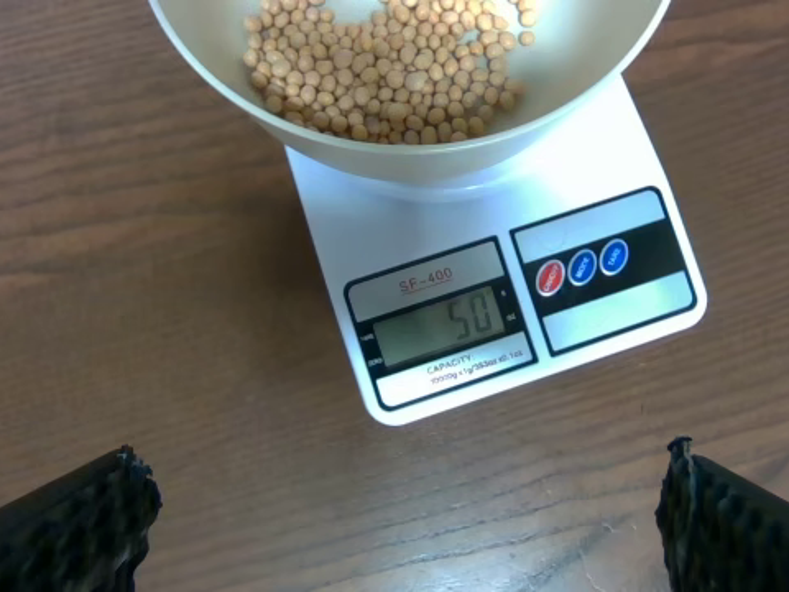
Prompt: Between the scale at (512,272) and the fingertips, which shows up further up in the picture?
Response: The scale at (512,272).

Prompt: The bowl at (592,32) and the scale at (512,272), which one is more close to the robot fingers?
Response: scale

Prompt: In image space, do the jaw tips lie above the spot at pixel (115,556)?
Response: Yes.

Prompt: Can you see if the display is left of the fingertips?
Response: No.

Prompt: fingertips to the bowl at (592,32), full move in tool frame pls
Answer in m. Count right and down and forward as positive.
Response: 0.072, -0.074, 0.159

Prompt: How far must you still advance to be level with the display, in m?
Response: 0.122

